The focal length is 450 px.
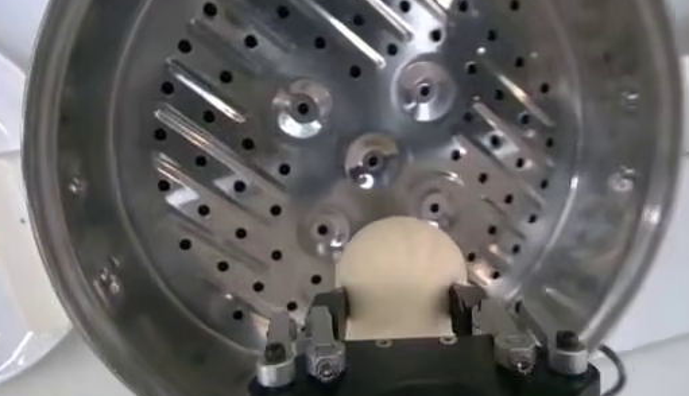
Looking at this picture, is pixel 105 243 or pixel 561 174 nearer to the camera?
pixel 105 243

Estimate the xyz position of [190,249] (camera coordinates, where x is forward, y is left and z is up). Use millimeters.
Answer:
(266, 89, -30)

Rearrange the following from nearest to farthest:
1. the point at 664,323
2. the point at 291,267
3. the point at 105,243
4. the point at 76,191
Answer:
the point at 76,191 < the point at 105,243 < the point at 291,267 < the point at 664,323

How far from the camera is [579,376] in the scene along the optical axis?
139mm

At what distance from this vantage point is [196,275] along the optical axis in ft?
0.89

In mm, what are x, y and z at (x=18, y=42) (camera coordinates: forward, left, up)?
(351, 246, 118)

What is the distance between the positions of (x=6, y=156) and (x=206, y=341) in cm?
13.9

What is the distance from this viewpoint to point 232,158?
25.3cm

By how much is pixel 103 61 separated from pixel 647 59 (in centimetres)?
26.1

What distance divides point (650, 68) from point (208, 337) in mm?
285

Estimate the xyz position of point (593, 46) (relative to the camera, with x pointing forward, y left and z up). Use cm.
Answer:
(24.1, -14.2, 8.6)

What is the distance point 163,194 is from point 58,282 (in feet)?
0.26

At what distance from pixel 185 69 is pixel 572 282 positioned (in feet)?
0.84

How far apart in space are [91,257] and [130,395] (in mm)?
320

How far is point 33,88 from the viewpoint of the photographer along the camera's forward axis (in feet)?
0.55

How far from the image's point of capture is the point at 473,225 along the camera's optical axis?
28.6 centimetres

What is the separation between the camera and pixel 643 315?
532 mm

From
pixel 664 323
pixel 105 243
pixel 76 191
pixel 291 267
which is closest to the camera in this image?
pixel 76 191

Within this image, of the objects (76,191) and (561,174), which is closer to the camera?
(76,191)

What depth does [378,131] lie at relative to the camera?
0.26 meters

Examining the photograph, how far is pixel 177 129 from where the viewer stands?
0.24 m

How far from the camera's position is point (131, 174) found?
0.25 metres

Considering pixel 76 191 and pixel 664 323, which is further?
pixel 664 323
